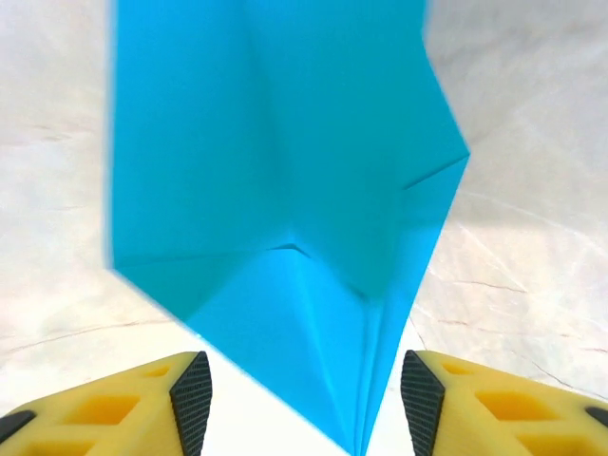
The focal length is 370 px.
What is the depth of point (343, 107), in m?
0.125
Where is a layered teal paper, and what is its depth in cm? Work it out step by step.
Pixel: (290, 156)
Endpoints: (111, 227), (441, 227)
Size in pixels = 441 - 111 = 330 px
Actual size: about 12.7 cm
Depth = focal length * actual size / size in pixels = 370 * 12.7 / 330 = 14.2 cm
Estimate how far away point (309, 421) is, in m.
0.161
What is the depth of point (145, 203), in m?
0.145
